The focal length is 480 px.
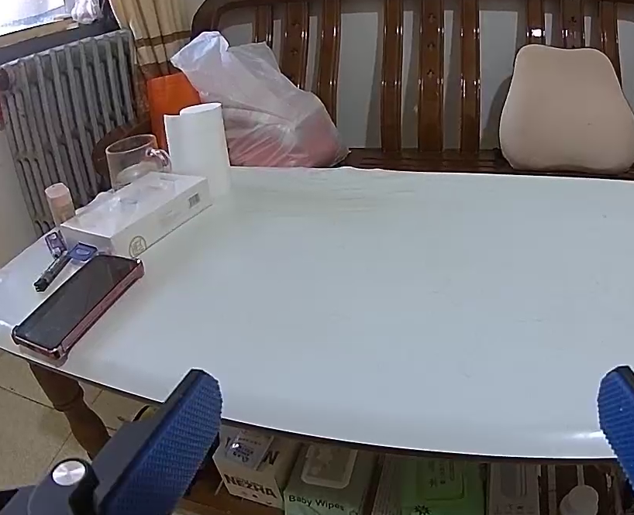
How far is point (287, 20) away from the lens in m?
1.49

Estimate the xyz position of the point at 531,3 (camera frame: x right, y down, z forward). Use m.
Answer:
(0.638, -0.799, 1.219)

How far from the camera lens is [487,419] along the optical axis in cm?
29.4

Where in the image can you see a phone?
[77,298]

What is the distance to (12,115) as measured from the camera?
3.426 ft

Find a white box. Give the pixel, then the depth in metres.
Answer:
[139, 213], 0.568 metres

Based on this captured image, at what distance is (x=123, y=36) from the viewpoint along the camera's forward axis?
1321 millimetres

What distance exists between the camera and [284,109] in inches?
46.39

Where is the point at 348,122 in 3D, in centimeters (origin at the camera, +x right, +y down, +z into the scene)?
(9.9, -45.8, 157.7)

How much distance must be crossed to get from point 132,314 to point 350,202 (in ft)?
1.02

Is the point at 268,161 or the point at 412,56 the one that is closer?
the point at 268,161

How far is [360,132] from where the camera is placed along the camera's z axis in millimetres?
1566

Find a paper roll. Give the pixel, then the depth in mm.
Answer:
(198, 143), 649 mm

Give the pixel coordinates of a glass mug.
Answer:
(132, 163)

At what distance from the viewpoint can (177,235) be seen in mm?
591

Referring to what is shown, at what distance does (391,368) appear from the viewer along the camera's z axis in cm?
35.2

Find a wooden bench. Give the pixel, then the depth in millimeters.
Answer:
(438, 73), 1362 millimeters

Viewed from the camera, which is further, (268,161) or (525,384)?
(268,161)

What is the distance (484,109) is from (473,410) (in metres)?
1.30

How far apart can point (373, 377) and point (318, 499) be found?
29.8cm

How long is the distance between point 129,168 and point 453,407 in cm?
59.4

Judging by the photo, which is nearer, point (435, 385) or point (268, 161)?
point (435, 385)
